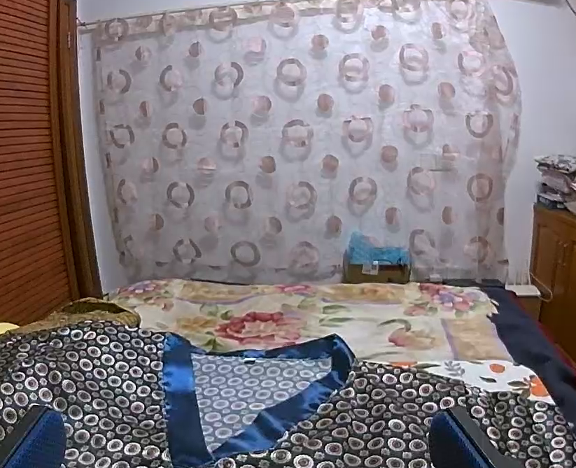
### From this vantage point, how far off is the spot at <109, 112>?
Its depth is about 233.4 centimetres.

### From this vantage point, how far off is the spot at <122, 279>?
Its depth is about 246.9 centimetres.

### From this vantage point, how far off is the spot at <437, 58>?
Its depth is about 204.9 centimetres.

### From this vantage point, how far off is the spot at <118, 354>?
Its depth is about 41.6 centimetres.

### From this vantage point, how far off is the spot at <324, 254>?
Its depth is about 228.8 centimetres.

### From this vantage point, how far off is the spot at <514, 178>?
Its depth is about 208.9 centimetres.

